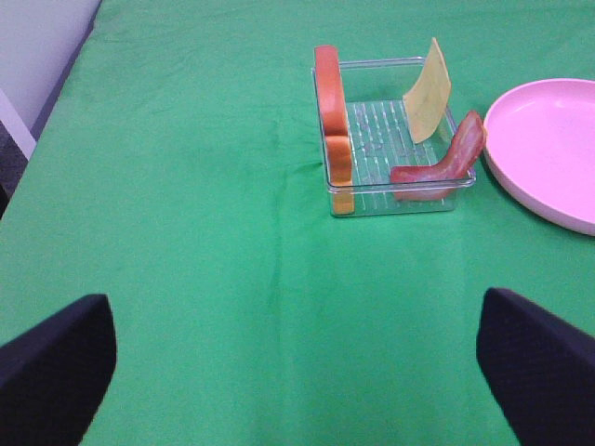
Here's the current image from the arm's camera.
Along the line the hand is pointing, how far ahead of the fingertips does the cheese slice at (x=426, y=99) lie in inches? Roughly is fine. Leave out the unit.
16
Left or right of the gripper: the cheese slice at (x=426, y=99)?
right
